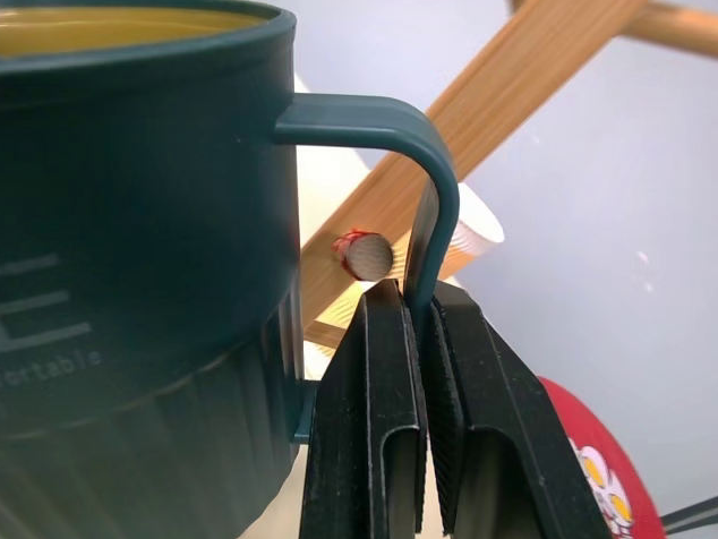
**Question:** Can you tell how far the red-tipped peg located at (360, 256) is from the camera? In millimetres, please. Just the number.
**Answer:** 151

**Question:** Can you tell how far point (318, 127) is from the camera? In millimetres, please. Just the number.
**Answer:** 67

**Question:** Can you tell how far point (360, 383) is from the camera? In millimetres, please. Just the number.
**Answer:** 65

